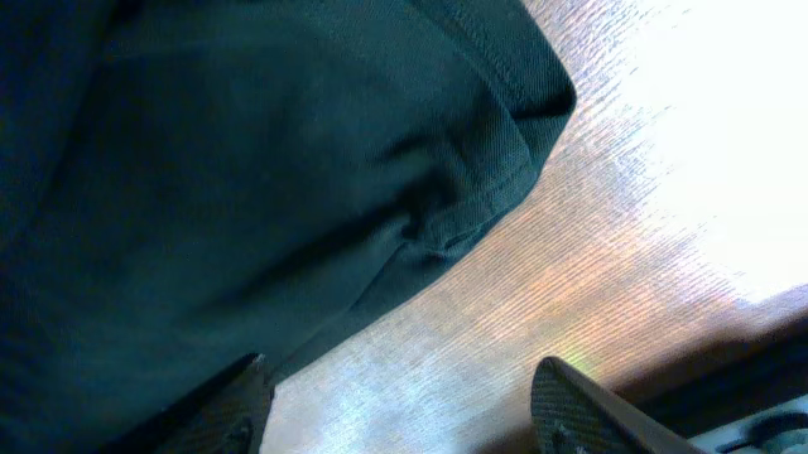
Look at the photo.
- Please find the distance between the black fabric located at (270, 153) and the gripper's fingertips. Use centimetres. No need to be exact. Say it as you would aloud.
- eleven centimetres
